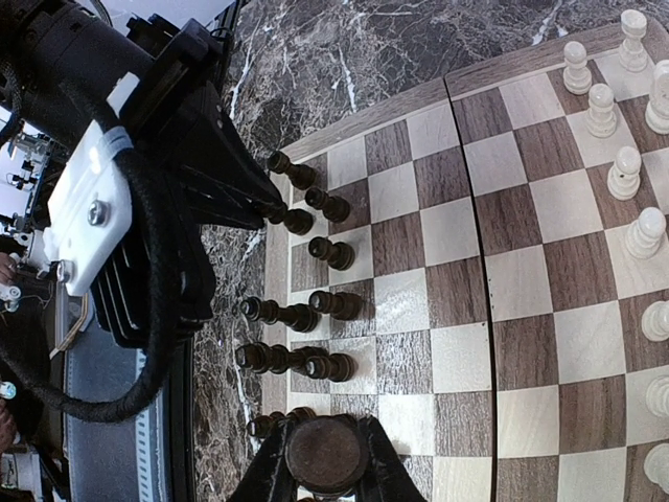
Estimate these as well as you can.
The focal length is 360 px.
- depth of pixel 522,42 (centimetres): 19
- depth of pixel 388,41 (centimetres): 26
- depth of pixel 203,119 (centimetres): 13
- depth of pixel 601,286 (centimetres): 12
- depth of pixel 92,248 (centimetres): 8
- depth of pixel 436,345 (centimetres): 16
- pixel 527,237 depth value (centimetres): 14
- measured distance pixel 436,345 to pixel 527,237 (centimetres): 6
